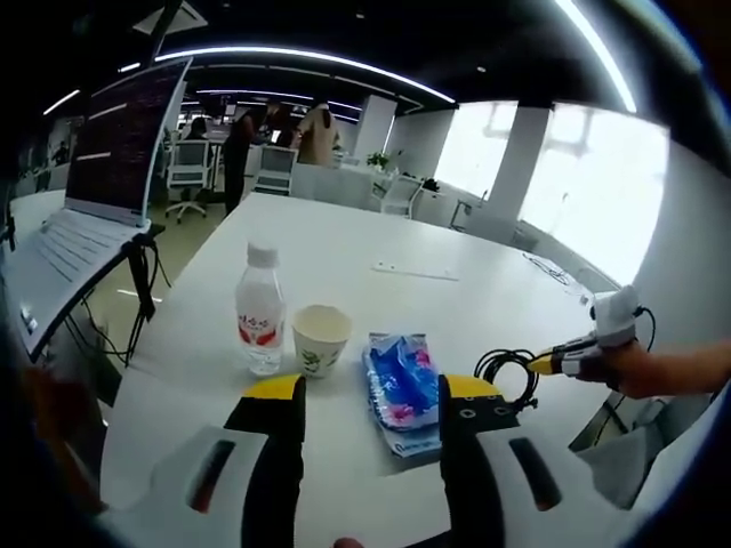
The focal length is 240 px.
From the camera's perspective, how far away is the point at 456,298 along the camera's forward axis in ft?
2.02

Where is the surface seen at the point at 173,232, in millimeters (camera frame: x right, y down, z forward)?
(-2162, -430, 1915)

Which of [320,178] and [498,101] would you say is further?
[498,101]

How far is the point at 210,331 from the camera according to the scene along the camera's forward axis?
0.30 meters

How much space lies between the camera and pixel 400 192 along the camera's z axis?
2.67 m

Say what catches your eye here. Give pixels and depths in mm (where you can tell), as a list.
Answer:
- thin white strip (414, 271): 689 mm
- white table (377, 234): 888 mm
- paper cup (320, 339): 283 mm
- blue tissue packet (402, 383): 288 mm
- clear water bottle (260, 314)
- coiled black cable (506, 372)

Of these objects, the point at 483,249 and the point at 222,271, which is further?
the point at 483,249

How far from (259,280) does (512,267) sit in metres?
1.18

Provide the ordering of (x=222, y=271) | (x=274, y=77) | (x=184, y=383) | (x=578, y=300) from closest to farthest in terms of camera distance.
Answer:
(x=184, y=383), (x=222, y=271), (x=578, y=300), (x=274, y=77)

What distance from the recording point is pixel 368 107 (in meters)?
5.04

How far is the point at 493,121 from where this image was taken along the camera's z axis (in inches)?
119.49

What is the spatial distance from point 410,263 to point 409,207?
227.7cm

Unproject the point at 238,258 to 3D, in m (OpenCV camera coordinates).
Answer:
(-0.309, -0.031, 0.491)

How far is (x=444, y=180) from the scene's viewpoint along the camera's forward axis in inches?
165.38

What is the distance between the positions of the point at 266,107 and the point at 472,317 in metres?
3.00

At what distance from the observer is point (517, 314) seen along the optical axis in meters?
0.63

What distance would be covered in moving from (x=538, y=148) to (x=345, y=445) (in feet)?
11.32

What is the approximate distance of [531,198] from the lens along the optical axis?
8.156 ft
